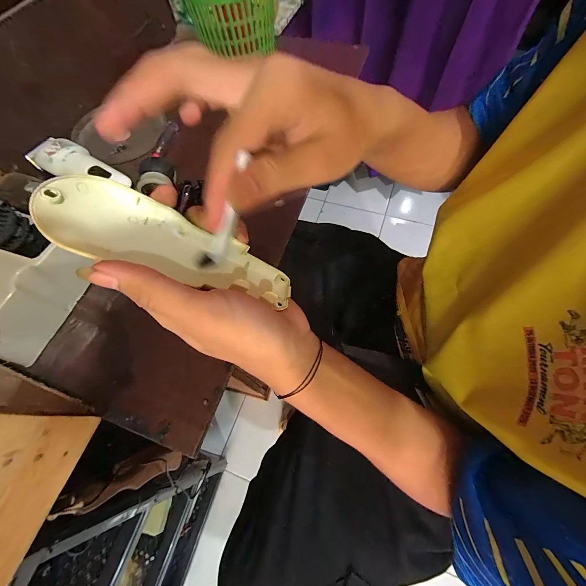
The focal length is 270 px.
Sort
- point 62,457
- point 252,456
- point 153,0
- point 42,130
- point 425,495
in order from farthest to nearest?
1. point 252,456
2. point 153,0
3. point 42,130
4. point 425,495
5. point 62,457

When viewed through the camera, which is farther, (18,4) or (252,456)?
(252,456)

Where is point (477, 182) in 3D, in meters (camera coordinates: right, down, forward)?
(0.172, -0.103, 0.255)

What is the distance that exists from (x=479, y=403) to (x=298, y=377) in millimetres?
153

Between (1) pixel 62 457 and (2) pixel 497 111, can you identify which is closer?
(1) pixel 62 457

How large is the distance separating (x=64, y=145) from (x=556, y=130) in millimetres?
502

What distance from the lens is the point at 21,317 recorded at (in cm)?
24.7

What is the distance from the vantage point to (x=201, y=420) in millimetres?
229

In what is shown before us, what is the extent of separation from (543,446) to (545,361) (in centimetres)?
5.2

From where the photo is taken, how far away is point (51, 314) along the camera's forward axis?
0.270 metres

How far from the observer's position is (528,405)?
0.180 m

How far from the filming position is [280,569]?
1.048ft

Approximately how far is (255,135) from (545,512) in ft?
0.882

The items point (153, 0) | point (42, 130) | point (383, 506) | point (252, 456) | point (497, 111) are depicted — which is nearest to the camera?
point (497, 111)

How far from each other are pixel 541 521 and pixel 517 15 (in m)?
1.118

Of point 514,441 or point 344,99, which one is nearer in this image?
point 344,99

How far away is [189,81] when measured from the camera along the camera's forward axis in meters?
0.139

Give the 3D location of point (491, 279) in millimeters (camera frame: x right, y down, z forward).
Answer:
(170, -11, 234)

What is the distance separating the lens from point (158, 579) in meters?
0.594

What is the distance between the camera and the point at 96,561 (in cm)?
43.0

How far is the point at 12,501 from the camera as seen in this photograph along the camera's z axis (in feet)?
0.467

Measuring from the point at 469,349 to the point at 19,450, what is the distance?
1.003 ft

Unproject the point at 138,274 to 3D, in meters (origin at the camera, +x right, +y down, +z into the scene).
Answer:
(-0.074, -0.009, 0.131)
